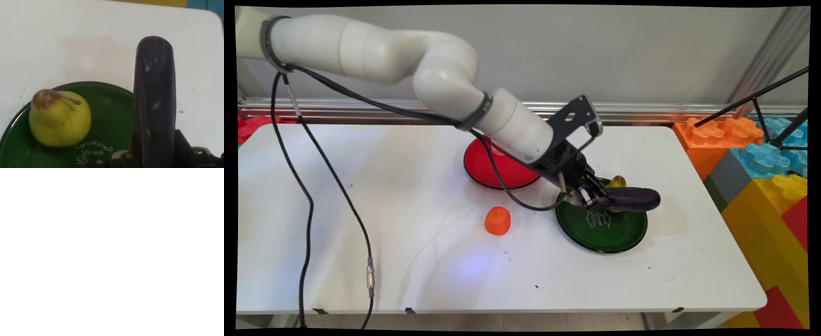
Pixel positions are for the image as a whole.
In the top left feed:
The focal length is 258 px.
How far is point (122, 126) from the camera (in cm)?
37.5
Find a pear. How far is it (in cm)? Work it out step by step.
Pixel: (60, 117)
Edge pixels: (28, 116), (90, 122)
Span in pixels = √((90 - 28)² + (122 - 116)²) = 62 px
Physical span ≈ 7.8 cm
Distance from the camera = focal length · physical span / span in pixels = 258 · 7.8 / 62 = 32.5 cm
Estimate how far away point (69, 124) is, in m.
0.317
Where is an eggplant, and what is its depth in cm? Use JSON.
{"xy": [154, 102], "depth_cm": 16.8}
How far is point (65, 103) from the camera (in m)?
0.304
